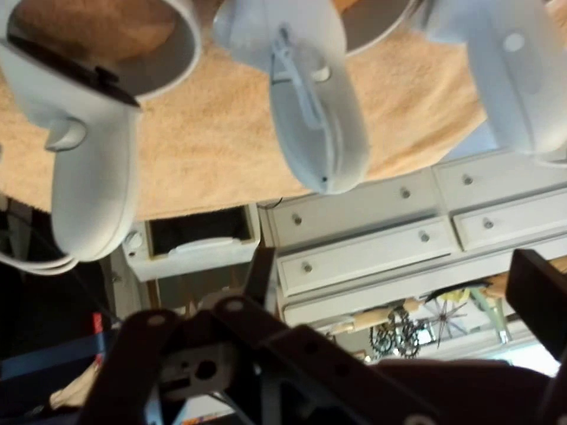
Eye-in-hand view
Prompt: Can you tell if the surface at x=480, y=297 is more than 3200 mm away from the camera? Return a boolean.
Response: False

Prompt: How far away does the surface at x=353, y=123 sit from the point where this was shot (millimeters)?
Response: 182

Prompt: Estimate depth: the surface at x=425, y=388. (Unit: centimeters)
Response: 8.4

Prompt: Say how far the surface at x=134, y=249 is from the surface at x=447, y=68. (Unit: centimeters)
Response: 97.8

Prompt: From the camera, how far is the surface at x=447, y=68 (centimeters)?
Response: 34.2

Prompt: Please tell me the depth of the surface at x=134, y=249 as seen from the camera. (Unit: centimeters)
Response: 114.7

